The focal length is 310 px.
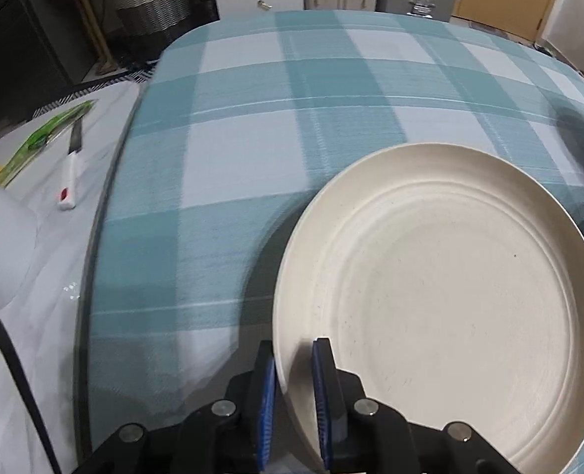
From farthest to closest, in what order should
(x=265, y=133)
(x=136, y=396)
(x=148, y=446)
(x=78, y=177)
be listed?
1. (x=78, y=177)
2. (x=265, y=133)
3. (x=136, y=396)
4. (x=148, y=446)

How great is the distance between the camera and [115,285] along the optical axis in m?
0.151

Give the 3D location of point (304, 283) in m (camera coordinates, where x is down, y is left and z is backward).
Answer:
(0.020, -0.006, -0.132)

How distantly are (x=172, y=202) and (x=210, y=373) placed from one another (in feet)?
0.335

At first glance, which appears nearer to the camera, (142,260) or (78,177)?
(142,260)

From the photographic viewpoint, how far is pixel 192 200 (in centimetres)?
17.4

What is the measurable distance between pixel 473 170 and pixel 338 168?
3.30 inches

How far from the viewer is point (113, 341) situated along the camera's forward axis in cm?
13.6

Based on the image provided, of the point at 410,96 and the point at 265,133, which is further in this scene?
the point at 410,96

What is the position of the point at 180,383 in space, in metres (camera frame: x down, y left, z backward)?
(0.068, 0.054, -0.126)

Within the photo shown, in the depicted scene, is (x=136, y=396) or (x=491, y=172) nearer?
(x=136, y=396)

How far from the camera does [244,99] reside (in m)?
0.217

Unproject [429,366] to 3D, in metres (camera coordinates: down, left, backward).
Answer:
(0.060, -0.066, -0.125)

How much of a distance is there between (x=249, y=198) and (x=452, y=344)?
134 mm

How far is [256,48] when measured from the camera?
25.8 centimetres

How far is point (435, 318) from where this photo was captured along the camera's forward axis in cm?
13.5

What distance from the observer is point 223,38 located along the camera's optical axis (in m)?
0.276

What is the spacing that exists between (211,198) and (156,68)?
0.197 meters

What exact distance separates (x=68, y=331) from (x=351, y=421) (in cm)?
27.7

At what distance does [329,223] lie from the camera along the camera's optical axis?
144 mm

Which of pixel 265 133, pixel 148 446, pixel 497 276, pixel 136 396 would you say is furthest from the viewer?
pixel 265 133

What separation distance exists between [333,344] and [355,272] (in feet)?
0.121

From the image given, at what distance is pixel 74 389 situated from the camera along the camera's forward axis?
19.9 cm
